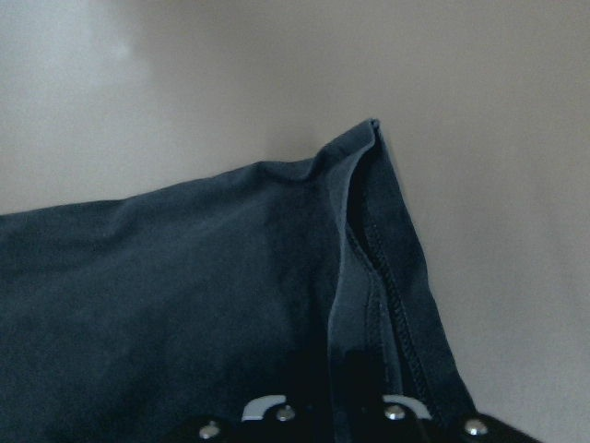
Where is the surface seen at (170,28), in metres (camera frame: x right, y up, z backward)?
(-0.076, 0.116, -0.257)

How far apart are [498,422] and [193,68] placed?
0.734ft

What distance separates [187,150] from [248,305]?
9.1 cm

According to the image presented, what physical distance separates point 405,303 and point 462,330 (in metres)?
0.028

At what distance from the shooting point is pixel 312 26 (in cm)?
26.6

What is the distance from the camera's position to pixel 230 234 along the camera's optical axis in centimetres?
18.2

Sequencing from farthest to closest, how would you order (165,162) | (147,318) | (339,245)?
1. (165,162)
2. (339,245)
3. (147,318)

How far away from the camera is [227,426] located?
0.105 meters

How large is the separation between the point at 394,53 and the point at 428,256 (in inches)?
5.33

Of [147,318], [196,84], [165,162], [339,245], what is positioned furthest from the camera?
[196,84]

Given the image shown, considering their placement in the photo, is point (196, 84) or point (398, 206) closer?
point (398, 206)

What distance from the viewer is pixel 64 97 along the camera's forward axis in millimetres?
229

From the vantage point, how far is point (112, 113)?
22.7 cm

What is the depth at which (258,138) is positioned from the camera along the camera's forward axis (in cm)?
22.3

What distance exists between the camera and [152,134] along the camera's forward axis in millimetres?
222

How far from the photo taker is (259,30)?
0.261 m

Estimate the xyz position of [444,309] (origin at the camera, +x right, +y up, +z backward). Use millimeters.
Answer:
(65, -39, -185)

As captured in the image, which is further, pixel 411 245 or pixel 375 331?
pixel 411 245

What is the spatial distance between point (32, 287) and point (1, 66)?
14.4 cm

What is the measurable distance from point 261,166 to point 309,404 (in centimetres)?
11.2

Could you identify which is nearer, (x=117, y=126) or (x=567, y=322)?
(x=567, y=322)

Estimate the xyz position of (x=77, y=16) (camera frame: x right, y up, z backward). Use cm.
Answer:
(-13.1, 12.2, -25.5)

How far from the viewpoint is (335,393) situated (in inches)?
5.33
